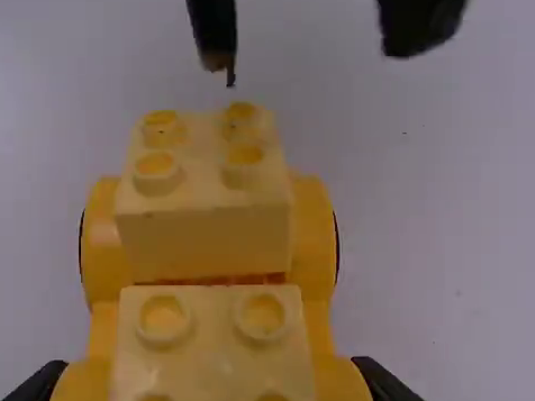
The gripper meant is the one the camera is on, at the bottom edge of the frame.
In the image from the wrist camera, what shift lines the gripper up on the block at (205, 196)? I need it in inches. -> Left 0.1 inches, up 1.7 inches.
